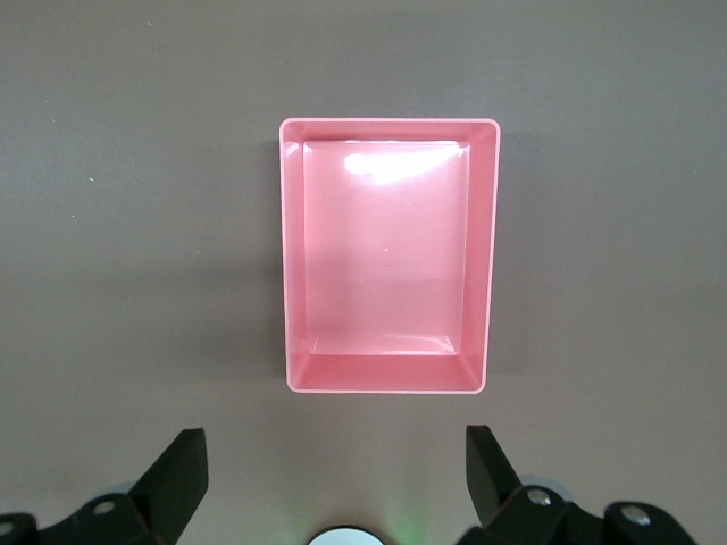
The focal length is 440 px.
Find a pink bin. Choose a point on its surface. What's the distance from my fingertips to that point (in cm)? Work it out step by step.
Where the fingertips would meet: pixel (337, 434), depth ≈ 16.4 cm
Pink bin: pixel (294, 256), depth ≈ 55.3 cm
Ahead = object depth - fingertip depth = 55.3 - 16.4 = 38.9 cm
Right of the fingertips ≈ -7.9 cm
Down from the fingertips ≈ -8.3 cm
Distance = sqrt(ahead^2 + right^2 + down^2) = sqrt(38.9^2 + (-7.9)^2 + (-8.3)^2) = 40.6 cm
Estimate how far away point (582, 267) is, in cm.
59.9
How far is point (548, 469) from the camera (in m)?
0.662
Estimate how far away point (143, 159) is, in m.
0.581
